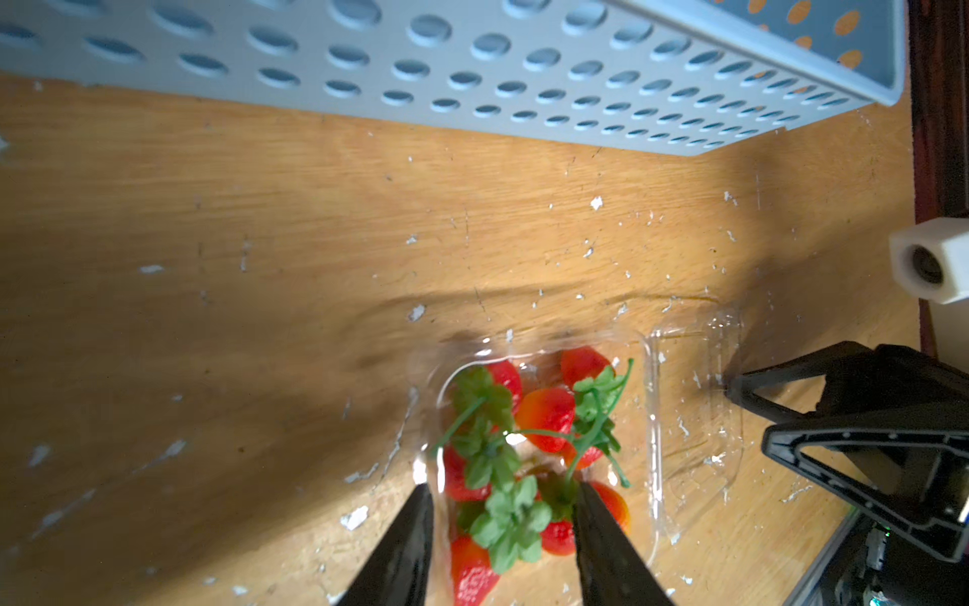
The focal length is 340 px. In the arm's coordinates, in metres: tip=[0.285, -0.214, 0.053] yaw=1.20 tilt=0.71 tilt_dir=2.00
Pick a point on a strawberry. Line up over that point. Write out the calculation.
Strawberry: at (472, 575)
Where the gripper would land: (458, 466)
Offset right in the picture ≈ 0.006 m
Offset up in the picture ≈ -0.037 m
Picture right, in the arm's axes = (cos(yaw), sin(yaw)) = (cos(1.20), sin(1.20)) = (0.362, 0.932)
Picture up, in the arm's axes = (-sin(yaw), cos(yaw)) = (-0.932, 0.362)
Move = offset right · picture right + offset up · picture up = 0.006 · (0.362, 0.932) + (-0.037) · (-0.932, 0.362) = (0.037, -0.008) m
Goal = tip + move = (0.285, -0.214) + (0.037, -0.008) = (0.322, -0.222) m
Length of the move = √(0.037² + (-0.008)²) = 0.038 m
Lined up before the move (within 0.02 m)? 0.038 ≥ 0.02, so no
